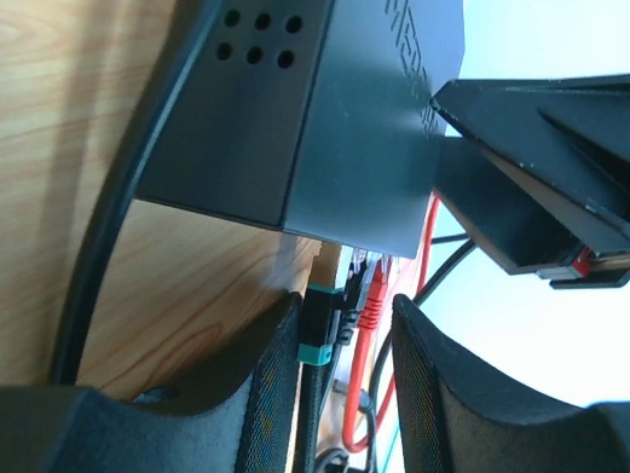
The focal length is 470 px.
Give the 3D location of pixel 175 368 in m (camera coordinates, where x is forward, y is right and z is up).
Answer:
(0.096, -0.028, -0.026)

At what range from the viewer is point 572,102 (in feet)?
0.513

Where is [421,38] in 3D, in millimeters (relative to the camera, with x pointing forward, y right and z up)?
(127, 29, 54)

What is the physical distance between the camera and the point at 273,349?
99 millimetres

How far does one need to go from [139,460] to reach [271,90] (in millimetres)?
53

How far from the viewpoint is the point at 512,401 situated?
6.9 cm

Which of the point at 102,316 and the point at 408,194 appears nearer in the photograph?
the point at 102,316

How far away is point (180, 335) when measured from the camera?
0.312 feet

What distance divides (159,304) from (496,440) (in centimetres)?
6.2

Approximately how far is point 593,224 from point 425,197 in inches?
2.34

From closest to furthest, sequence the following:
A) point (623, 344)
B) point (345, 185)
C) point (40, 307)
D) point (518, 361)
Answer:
point (40, 307), point (345, 185), point (623, 344), point (518, 361)

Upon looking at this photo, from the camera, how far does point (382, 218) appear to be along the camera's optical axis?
5.06 inches

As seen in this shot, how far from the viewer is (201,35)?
71mm

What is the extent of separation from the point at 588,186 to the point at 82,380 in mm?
156

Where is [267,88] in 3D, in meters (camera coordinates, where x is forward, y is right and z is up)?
(0.073, -0.007, 0.023)

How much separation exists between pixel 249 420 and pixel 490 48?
420 mm

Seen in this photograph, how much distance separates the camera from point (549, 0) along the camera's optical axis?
0.373 m

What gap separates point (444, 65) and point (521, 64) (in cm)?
29.1

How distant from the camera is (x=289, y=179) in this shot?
0.072 meters

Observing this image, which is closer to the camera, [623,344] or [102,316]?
[102,316]

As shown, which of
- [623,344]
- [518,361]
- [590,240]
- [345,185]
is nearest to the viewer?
[345,185]

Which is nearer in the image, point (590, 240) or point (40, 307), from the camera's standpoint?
point (40, 307)

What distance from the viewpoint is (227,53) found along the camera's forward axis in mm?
76
